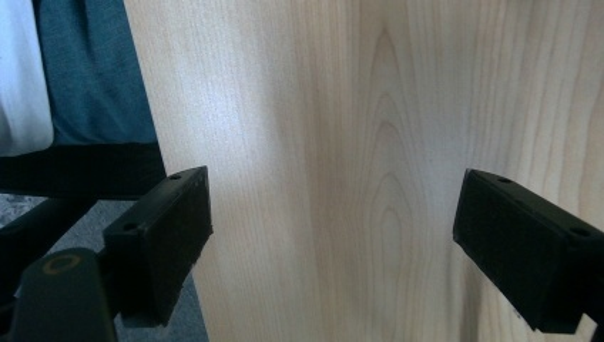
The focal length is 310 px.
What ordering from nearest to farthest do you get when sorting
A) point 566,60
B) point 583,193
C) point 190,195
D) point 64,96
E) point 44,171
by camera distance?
point 190,195 < point 566,60 < point 583,193 < point 64,96 < point 44,171

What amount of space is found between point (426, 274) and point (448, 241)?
0.026 metres

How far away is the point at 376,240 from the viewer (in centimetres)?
18.9

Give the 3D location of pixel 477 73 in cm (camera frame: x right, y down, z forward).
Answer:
(9.2, -5.1, 16.0)

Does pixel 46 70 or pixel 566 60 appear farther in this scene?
pixel 46 70

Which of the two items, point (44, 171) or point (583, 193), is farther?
point (44, 171)

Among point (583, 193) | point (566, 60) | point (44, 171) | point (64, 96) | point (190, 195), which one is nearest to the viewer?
point (190, 195)

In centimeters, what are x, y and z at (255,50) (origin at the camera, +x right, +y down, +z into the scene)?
(-2.3, -6.1, 15.6)

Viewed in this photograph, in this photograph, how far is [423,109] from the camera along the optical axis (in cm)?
16.5

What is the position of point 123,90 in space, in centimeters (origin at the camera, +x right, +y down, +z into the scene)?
(-12.0, -5.4, 20.7)

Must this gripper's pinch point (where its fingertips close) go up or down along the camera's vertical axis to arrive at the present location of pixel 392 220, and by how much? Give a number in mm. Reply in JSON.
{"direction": "down", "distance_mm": 23}

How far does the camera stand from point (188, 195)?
0.278 ft

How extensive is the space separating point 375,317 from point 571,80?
0.178 meters

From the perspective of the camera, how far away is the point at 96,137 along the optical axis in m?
0.256

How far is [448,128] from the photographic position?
0.553 ft

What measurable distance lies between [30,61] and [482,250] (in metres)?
0.262

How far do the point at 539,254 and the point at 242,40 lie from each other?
0.479 ft

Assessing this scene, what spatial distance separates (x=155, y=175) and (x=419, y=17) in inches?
11.40

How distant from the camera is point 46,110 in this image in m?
0.214

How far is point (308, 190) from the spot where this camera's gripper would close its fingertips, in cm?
6.7

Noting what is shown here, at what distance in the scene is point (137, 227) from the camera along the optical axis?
6.4 cm

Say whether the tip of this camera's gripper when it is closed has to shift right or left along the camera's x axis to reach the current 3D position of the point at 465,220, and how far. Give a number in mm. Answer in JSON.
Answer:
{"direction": "right", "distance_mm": 42}

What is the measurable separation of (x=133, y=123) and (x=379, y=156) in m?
0.187

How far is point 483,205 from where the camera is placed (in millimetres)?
87

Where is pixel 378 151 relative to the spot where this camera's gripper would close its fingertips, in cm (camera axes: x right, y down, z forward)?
(3.4, -1.7, 6.0)

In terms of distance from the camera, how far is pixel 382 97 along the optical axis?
6.44 inches
